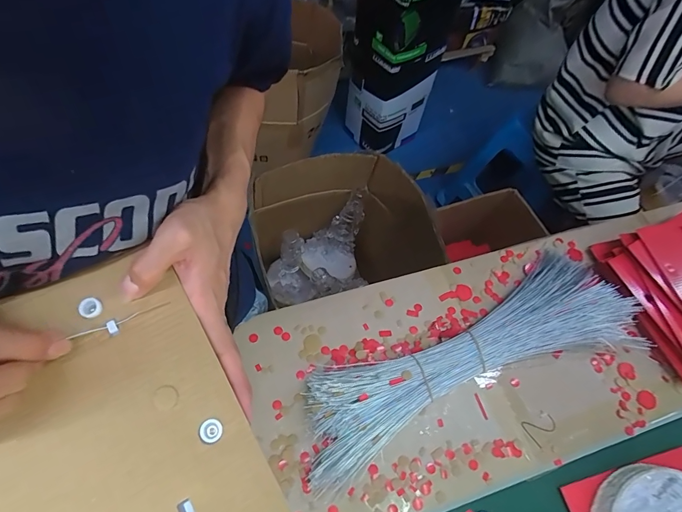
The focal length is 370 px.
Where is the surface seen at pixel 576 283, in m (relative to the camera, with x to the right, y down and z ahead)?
(0.397, 0.048, 0.655)

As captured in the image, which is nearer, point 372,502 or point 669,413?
point 372,502

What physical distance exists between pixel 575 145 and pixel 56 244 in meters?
1.21

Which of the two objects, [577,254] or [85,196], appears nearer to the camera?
[85,196]

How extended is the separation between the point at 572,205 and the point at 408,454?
2.950 ft

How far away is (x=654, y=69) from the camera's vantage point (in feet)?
2.77

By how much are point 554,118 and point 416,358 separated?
910mm

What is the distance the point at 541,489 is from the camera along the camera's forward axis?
0.56m

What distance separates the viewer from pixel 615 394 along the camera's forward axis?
597 mm

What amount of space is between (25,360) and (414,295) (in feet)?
1.76

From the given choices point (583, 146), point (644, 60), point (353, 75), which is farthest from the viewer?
point (353, 75)

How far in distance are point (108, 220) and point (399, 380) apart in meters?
0.44

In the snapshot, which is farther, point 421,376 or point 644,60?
point 644,60

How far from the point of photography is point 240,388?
8.75 inches

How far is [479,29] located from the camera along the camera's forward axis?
212.5 cm

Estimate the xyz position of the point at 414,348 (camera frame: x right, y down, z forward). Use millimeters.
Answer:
(115, 147, 593)

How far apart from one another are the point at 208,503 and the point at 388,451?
1.262 ft

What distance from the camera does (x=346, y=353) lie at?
0.57 m

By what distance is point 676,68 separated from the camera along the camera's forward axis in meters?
0.81

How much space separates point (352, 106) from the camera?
170.3cm

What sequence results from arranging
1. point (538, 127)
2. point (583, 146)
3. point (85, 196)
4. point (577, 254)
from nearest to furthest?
point (85, 196), point (577, 254), point (583, 146), point (538, 127)

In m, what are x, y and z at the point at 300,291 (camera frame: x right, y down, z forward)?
(-0.142, 0.127, 1.286)

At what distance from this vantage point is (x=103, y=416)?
0.20 m
